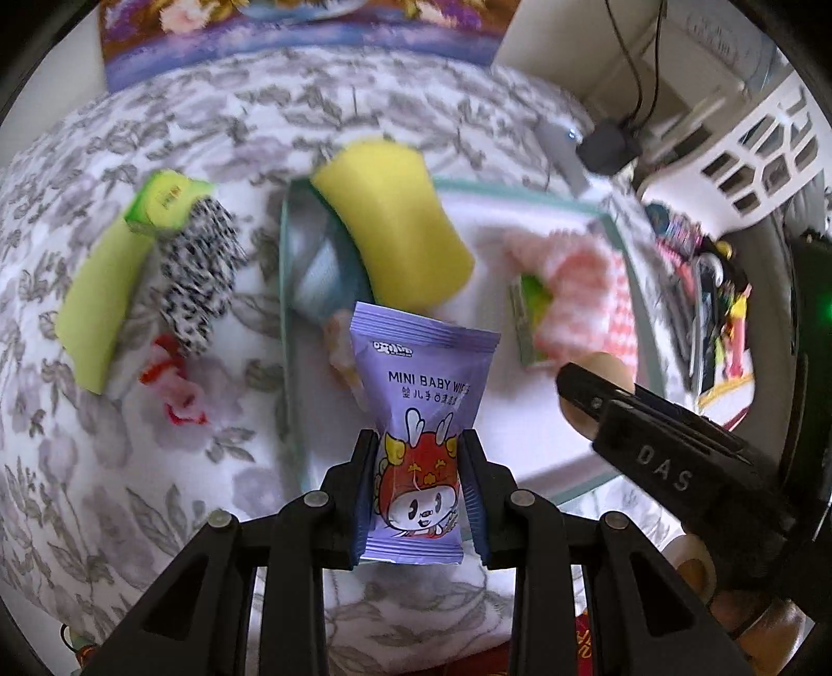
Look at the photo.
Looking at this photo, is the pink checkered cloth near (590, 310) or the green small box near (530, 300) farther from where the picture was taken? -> green small box
